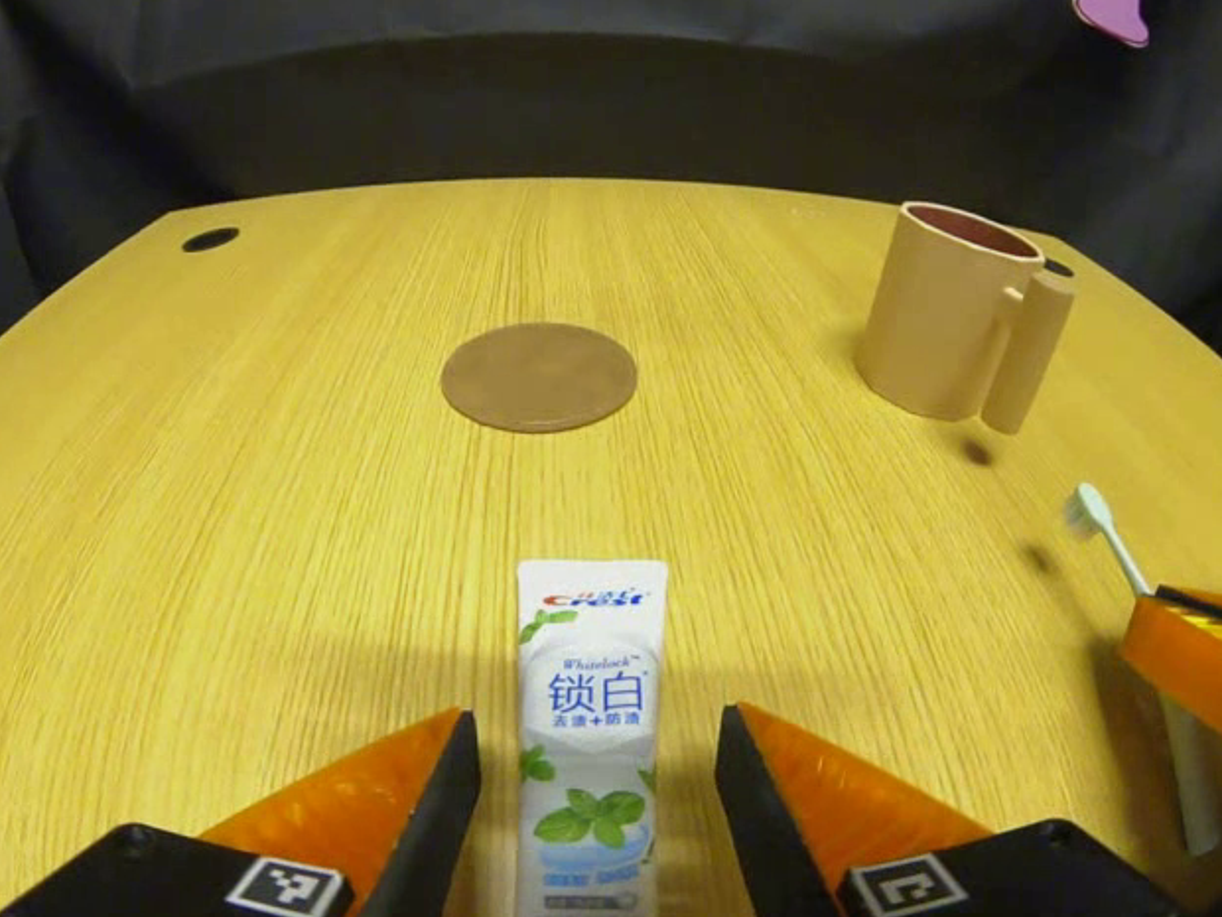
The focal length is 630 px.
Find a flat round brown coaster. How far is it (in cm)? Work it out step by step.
Location: (537, 375)
Opposite edges: (440, 378), (637, 378)
Size in pixels = 637 - 440 = 197 px
True size ~ 9.7 cm
Depth = focal length * true size / size in pixels = 630 * 9.7 / 197 = 31.0 cm
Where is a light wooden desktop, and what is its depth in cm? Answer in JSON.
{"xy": [180, 535], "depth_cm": 21.3}
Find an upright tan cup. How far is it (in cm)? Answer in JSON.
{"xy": [943, 336], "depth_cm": 25.4}
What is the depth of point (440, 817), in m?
0.10
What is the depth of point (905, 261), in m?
0.25
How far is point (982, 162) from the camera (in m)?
0.53
